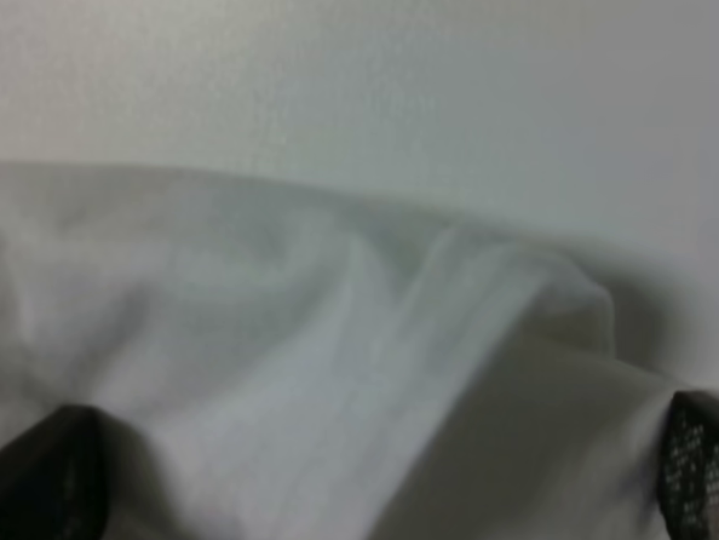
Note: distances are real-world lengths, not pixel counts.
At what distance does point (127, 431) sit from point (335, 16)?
2.76 inches

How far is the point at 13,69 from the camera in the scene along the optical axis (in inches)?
4.70

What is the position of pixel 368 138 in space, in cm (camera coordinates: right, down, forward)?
(0.1, -2.0, 10.8)

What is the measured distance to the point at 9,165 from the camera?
0.122 metres

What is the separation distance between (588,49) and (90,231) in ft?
0.258

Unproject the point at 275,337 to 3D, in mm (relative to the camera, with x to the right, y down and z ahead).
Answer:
(-13, 10, 112)

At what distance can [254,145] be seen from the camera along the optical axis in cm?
11.2

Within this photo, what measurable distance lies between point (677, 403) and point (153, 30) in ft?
0.330

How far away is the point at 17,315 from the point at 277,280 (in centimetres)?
4.1

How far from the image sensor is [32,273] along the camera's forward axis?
11.5 centimetres

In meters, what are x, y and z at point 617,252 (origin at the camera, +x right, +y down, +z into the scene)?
(0.036, -0.002, 0.103)

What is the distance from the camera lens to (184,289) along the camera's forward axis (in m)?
0.112

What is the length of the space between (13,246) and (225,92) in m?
0.041

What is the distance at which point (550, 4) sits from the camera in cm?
9.9

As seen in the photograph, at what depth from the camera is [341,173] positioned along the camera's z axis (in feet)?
0.362

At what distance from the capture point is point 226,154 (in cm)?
11.4

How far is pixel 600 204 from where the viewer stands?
0.102 meters

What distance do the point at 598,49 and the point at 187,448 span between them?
0.082m
